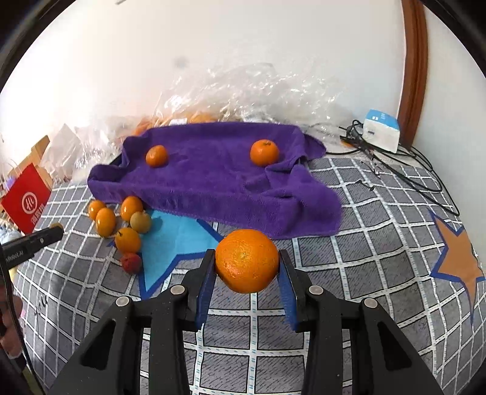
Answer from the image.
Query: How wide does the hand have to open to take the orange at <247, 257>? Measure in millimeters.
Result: Roughly 37 mm.
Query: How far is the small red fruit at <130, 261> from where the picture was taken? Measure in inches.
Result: The camera is 6.3 in from the small red fruit at <130, 261>.
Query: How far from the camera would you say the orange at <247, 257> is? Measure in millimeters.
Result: 101 mm from the camera.
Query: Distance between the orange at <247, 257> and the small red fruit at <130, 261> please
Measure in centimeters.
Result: Approximately 13.7 cm.
